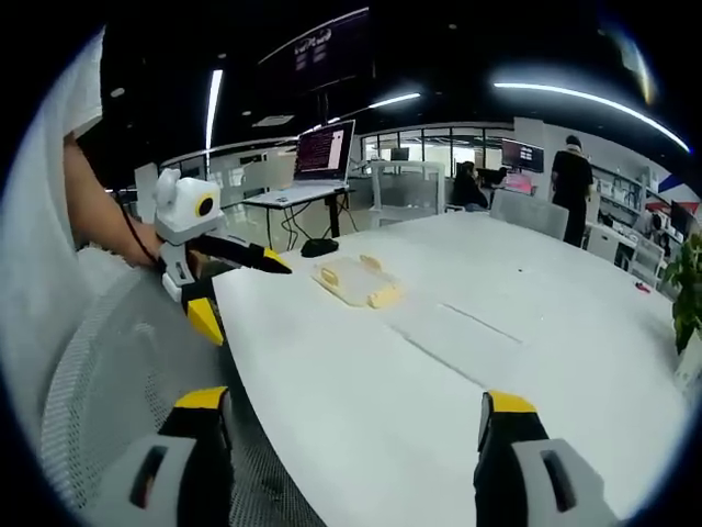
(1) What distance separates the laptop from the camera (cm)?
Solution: 74.2 cm from the camera.
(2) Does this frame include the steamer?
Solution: No
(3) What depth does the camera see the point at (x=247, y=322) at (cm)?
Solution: That's 34.5 cm.
